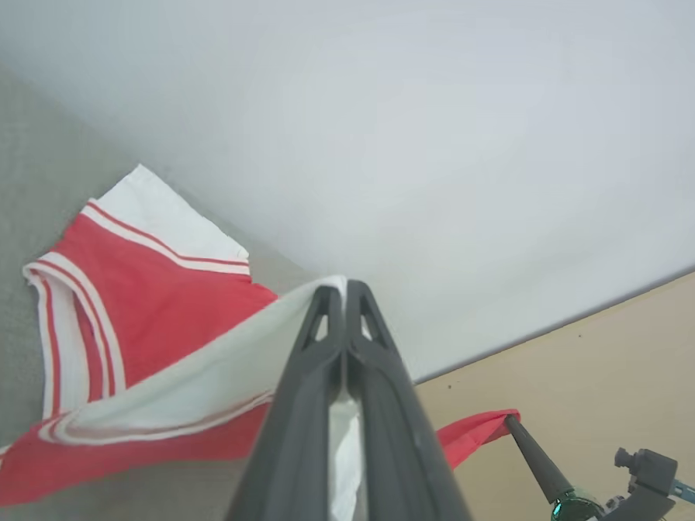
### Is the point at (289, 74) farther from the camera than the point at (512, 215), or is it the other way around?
the point at (512, 215)

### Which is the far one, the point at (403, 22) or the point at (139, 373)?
the point at (403, 22)

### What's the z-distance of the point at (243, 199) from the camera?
roughly 631 millimetres

